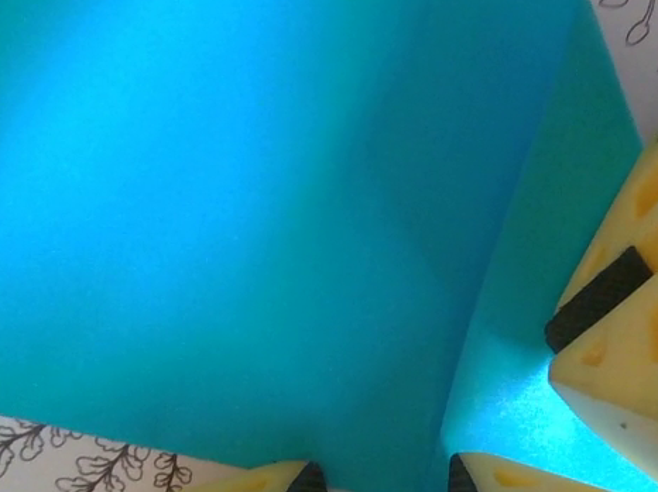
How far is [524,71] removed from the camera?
94mm

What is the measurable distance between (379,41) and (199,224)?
0.041m

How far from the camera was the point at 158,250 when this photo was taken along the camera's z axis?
8.5 centimetres

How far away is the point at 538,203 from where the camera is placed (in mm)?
95

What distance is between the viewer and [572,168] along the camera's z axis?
0.095 m

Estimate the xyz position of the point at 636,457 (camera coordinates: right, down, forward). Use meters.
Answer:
(0.041, 0.028, 0.068)

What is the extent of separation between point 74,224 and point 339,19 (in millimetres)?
51

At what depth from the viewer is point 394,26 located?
0.090 meters

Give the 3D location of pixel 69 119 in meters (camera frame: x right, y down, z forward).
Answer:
(-0.037, -0.018, 0.083)

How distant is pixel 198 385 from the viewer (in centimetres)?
8.6

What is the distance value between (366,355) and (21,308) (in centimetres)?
5.2

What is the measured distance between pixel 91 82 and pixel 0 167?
0.69 inches

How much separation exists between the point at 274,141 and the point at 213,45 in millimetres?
17

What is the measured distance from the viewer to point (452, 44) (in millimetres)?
92

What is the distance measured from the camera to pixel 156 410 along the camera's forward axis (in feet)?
0.281

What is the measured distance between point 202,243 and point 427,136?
40 millimetres

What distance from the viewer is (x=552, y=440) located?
0.312 feet

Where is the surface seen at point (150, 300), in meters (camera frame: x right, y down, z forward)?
(-0.027, 0.008, 0.085)
